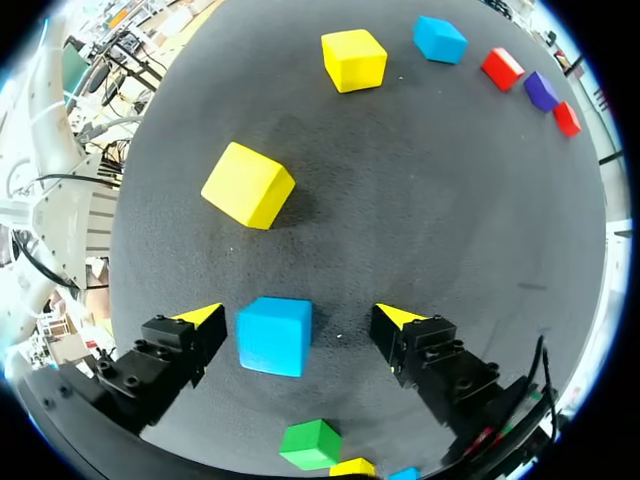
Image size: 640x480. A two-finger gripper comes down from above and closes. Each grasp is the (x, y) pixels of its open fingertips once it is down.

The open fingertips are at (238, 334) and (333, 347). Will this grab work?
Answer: Yes

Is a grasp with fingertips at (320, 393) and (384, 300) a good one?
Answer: No

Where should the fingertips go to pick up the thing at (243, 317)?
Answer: [[238, 288], [333, 355]]

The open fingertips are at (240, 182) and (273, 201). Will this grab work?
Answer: No

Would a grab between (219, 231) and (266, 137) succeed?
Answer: Yes

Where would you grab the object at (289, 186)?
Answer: [[206, 172], [313, 232]]

